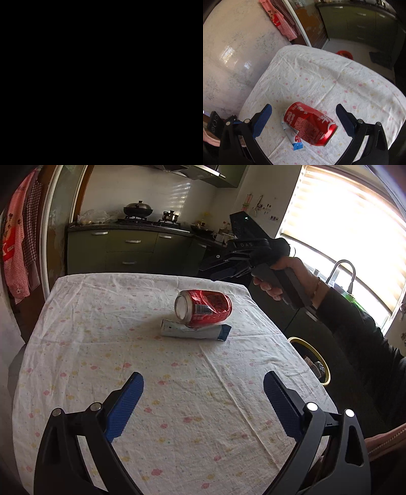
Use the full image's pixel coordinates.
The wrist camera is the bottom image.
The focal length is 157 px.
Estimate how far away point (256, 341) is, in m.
0.34
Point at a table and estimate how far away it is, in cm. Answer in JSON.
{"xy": [76, 343], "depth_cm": 18.6}
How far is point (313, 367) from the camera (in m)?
0.46
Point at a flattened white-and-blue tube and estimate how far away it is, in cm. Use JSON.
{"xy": [195, 332], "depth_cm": 27.6}
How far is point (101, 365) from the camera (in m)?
0.18
